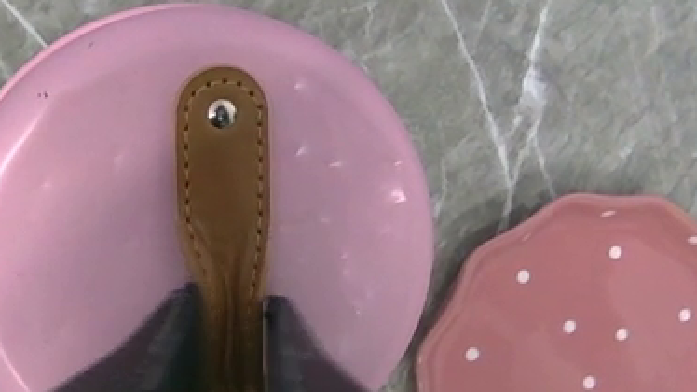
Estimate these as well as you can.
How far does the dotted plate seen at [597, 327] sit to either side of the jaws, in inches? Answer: 6.6 in to the right.
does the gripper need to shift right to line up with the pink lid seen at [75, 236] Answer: No.
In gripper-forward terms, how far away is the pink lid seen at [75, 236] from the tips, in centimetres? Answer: It's 1.4 cm.
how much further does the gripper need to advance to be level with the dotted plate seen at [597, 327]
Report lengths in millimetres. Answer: It's 106 mm.
